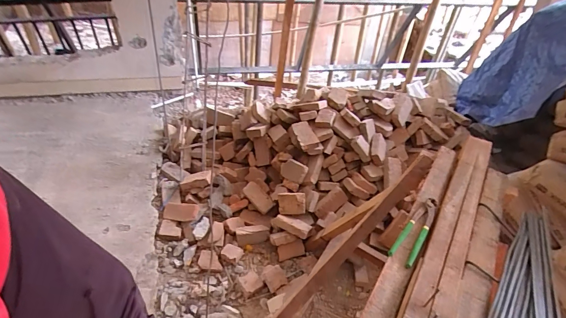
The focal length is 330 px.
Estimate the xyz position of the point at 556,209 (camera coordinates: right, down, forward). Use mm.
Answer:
(1098, 204, 1312)

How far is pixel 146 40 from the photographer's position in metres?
2.190

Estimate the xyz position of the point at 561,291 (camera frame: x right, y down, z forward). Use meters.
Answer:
(1.081, 0.515, 1.269)

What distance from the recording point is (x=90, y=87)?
2.271 metres

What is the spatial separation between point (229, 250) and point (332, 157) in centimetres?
71.9

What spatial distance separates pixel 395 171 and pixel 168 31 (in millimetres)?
1765

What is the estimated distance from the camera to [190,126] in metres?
2.203

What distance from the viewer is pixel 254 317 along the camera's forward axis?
1378 millimetres

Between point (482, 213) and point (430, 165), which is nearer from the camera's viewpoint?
point (482, 213)

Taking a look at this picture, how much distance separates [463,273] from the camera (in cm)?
66.7

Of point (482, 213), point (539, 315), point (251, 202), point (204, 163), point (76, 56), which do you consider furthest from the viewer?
point (76, 56)

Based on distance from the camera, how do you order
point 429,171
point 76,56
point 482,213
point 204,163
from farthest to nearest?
1. point 76,56
2. point 204,163
3. point 429,171
4. point 482,213

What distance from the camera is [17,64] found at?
2.158m

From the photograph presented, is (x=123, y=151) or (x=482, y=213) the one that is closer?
(x=482, y=213)

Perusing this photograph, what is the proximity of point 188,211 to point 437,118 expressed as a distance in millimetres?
1571

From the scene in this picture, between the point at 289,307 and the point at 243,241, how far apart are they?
71.6 cm

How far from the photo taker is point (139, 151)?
200.3 cm

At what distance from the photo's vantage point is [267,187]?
1823 millimetres

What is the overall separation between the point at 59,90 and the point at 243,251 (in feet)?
5.732

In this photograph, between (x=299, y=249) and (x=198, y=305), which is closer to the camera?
(x=198, y=305)

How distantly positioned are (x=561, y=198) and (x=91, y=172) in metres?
2.272

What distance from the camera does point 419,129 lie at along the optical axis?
1877mm

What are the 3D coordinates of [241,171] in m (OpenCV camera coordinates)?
(-0.248, 0.075, 1.957)
